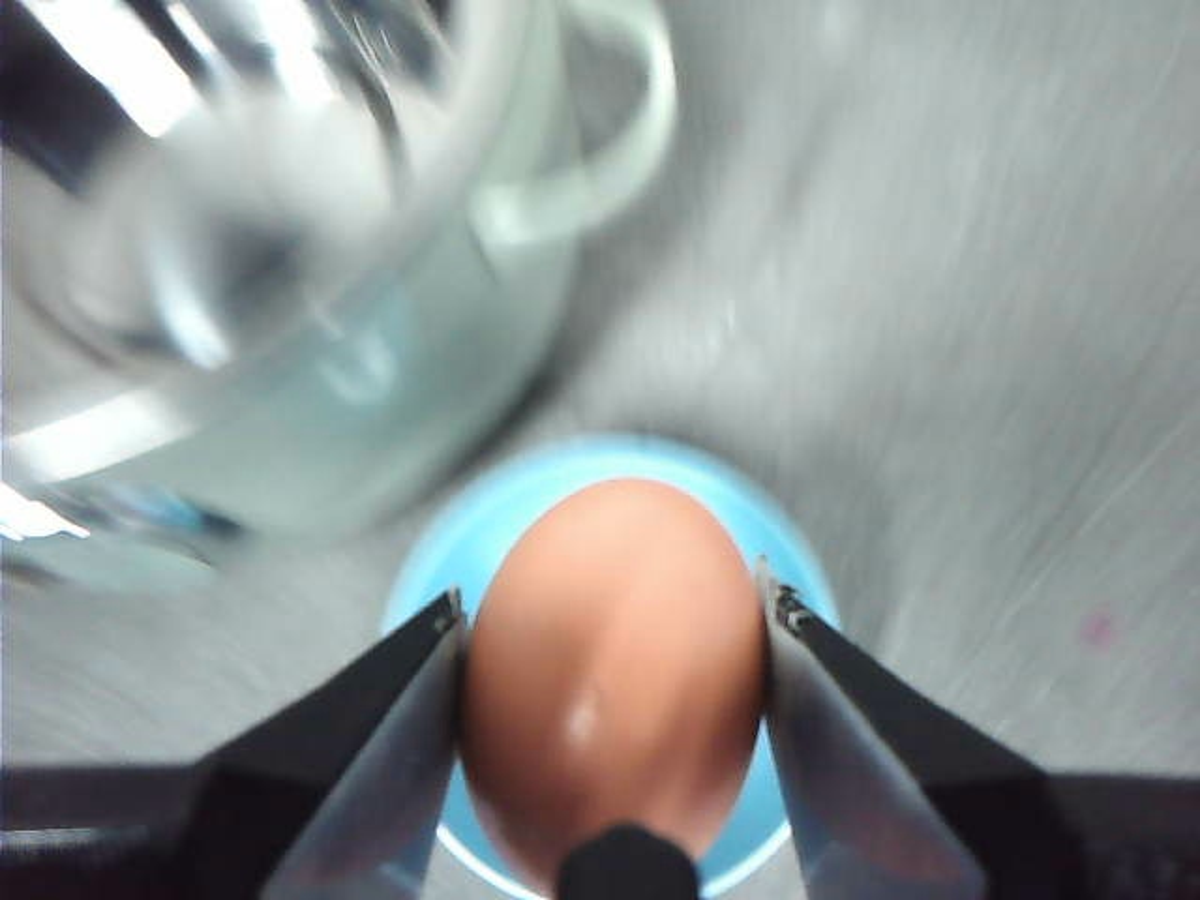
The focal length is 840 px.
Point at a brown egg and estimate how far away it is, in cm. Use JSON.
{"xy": [614, 692], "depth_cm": 10.0}
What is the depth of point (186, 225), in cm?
29.4
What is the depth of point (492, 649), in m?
0.110
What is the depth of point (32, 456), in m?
0.163
